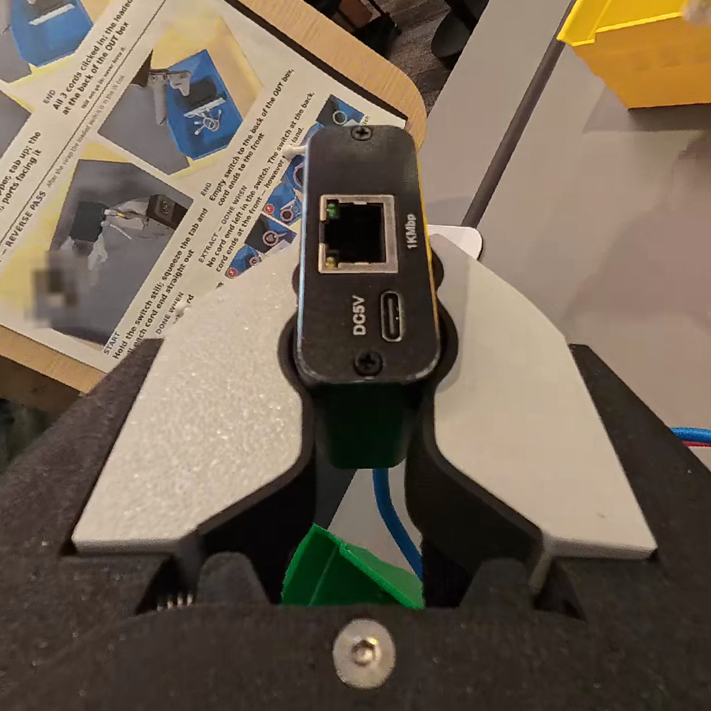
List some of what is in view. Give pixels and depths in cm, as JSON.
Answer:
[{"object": "boxy black metal switch", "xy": [364, 260], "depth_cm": 9.2}]

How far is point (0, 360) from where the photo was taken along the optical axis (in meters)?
2.825

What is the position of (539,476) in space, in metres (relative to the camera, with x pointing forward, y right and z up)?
(0.073, 0.025, -0.015)

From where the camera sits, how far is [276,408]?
8.2 cm

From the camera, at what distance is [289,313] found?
0.100 m

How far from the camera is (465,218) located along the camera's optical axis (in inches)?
21.26

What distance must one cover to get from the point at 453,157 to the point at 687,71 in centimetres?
27.0

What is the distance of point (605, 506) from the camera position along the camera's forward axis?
0.228ft

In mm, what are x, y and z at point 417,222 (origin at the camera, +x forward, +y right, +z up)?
(90, 11, 24)

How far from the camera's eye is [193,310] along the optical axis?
0.101 meters

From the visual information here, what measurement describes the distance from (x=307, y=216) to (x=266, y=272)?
0.92 inches

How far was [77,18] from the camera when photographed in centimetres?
35.2

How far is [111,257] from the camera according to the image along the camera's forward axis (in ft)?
1.224
